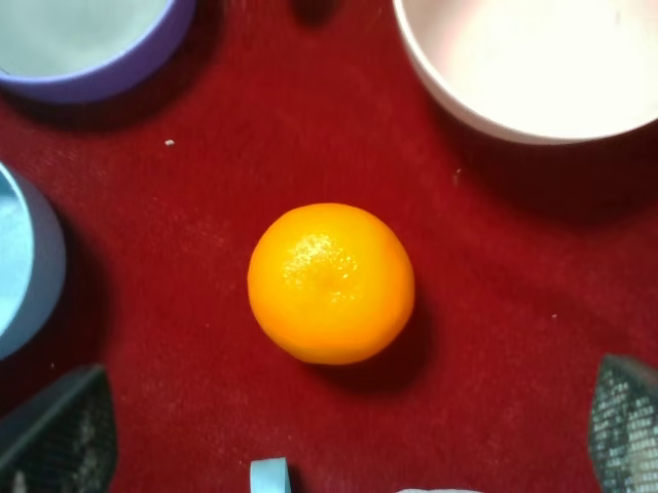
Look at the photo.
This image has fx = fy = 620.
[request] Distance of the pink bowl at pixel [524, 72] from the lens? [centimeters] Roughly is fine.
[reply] ~34 centimeters
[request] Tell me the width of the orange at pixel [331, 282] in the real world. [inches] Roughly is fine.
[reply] ~3 inches
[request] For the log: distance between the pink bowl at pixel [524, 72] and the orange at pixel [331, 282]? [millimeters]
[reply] ~173 millimeters
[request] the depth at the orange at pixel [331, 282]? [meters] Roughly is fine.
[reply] ~0.26 meters
